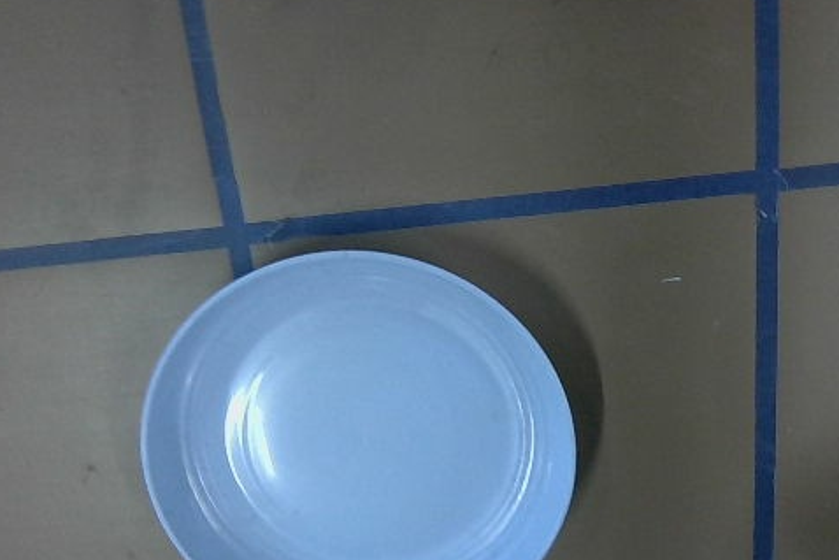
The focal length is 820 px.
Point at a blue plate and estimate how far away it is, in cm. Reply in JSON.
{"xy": [358, 441], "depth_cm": 39.6}
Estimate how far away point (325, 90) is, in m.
0.353
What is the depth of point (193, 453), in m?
0.395
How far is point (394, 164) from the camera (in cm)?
36.1
